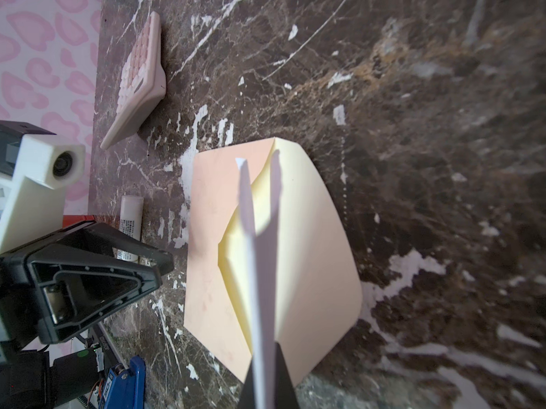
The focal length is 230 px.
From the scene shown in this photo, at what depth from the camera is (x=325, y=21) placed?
0.136 meters

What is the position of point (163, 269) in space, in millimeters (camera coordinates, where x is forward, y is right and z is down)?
(194, -94, 52)

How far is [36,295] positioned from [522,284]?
0.261 metres

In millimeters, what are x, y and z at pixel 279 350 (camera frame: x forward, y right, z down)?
(82, 2, 49)

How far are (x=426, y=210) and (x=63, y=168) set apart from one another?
0.236 meters

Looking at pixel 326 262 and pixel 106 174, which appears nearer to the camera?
pixel 326 262

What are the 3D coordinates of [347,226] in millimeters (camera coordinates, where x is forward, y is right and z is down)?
(123, 39, 11)

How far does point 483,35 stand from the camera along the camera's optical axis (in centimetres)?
9.1

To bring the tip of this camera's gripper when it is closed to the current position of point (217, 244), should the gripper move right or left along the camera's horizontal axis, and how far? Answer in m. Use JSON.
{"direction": "left", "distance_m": 0.042}

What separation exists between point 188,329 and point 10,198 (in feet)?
0.548

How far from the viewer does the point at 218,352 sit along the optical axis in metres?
0.187

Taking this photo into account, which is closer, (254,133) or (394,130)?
(394,130)

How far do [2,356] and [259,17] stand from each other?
280mm

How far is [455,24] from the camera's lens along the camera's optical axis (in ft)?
0.317

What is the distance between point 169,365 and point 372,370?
226 millimetres

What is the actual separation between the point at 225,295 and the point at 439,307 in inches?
5.53

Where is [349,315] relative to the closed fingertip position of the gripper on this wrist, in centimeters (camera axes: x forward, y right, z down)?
(2.5, 4.3, 0.3)

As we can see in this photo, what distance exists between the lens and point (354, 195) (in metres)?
0.121

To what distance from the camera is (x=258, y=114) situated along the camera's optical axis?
0.558 feet

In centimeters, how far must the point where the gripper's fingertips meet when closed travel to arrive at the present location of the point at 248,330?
7.8

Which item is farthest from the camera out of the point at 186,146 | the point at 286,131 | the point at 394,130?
the point at 186,146

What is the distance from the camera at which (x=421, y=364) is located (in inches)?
3.93

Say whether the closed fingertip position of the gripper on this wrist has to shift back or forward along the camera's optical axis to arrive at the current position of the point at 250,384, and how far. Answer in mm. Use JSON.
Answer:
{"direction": "back", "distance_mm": 28}

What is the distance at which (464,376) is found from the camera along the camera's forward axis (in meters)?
0.091

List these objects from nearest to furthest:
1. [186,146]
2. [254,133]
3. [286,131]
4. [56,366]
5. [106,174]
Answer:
[286,131] → [254,133] → [186,146] → [56,366] → [106,174]

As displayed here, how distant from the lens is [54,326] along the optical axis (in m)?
0.157

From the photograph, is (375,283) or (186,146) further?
(186,146)
